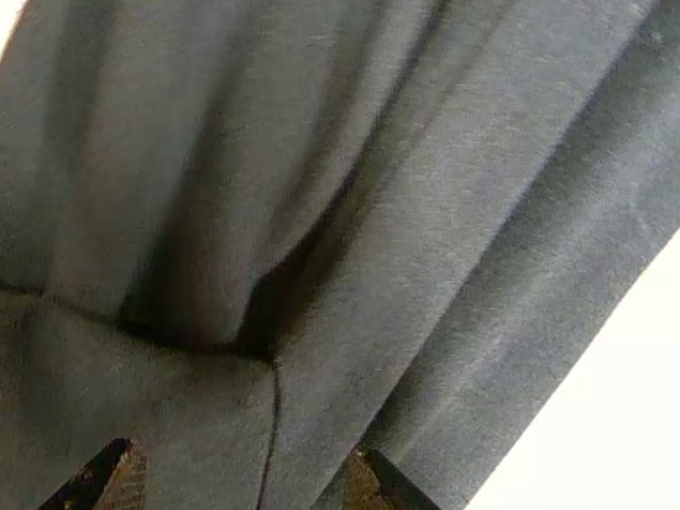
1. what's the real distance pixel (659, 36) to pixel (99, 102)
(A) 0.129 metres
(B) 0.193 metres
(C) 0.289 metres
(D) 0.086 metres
A
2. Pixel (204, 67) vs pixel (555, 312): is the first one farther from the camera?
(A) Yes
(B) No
B
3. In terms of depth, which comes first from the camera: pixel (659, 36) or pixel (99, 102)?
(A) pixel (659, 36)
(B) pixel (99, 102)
B
